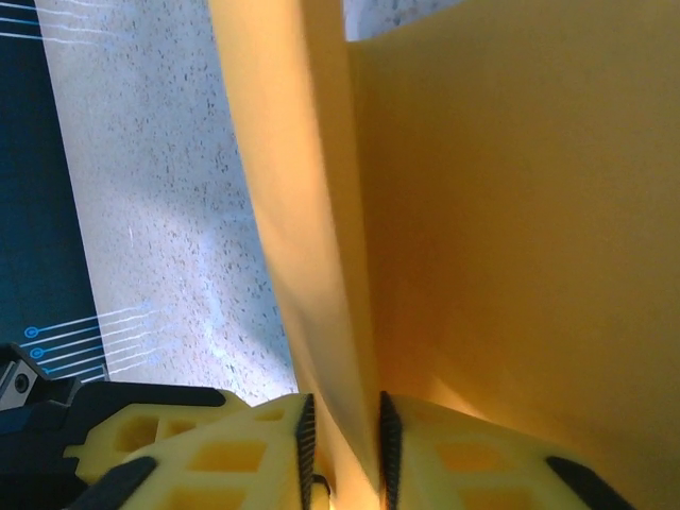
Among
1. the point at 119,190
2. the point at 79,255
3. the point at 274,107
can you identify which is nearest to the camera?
the point at 274,107

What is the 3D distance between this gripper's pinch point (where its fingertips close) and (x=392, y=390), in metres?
0.028

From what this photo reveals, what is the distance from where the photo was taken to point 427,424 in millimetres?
73

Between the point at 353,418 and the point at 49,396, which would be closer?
the point at 353,418

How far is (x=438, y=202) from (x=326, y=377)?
48 mm

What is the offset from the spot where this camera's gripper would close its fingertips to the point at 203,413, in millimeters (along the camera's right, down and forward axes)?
(-40, 9, 23)

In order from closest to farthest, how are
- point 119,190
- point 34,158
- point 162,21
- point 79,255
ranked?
point 162,21
point 119,190
point 34,158
point 79,255

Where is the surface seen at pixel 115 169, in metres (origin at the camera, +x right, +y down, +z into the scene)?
(-0.191, -0.076, 0.349)

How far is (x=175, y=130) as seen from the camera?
0.215 m

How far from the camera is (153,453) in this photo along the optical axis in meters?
0.064

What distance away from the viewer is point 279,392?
0.177m

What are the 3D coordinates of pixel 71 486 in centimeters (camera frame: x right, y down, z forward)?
(-6.4, 5.4, 9.8)

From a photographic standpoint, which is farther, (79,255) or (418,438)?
(79,255)

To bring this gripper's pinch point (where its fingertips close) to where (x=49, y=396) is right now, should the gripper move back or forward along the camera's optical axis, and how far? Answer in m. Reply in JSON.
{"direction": "forward", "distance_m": 0.047}

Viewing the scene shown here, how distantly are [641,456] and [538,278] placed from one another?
0.034 metres

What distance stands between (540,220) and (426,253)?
2.8 cm

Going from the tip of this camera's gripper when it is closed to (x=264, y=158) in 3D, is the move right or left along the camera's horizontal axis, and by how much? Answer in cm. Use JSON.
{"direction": "left", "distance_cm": 2.0}

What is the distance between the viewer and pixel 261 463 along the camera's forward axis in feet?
0.205

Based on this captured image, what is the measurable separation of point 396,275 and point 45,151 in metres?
0.690

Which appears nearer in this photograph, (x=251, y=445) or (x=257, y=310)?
(x=251, y=445)

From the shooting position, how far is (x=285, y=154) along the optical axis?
92 mm

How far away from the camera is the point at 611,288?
2.67 inches

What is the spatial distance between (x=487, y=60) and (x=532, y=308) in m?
0.048

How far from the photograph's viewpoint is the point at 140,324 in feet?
1.265

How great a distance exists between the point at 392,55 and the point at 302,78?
2.5 centimetres

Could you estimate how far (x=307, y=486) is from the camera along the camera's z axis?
0.261ft

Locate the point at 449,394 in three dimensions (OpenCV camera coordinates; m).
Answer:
(0.026, 0.033, 0.101)
